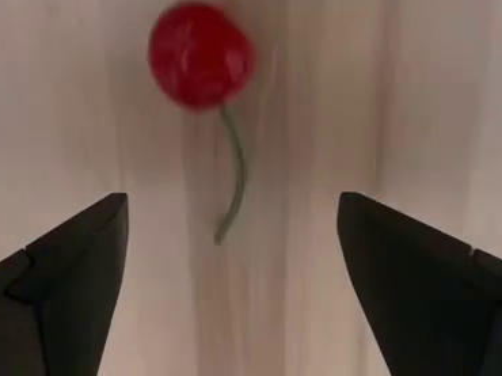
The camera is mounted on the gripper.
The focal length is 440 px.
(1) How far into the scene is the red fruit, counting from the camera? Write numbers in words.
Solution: four inches
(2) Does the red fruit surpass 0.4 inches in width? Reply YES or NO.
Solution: YES
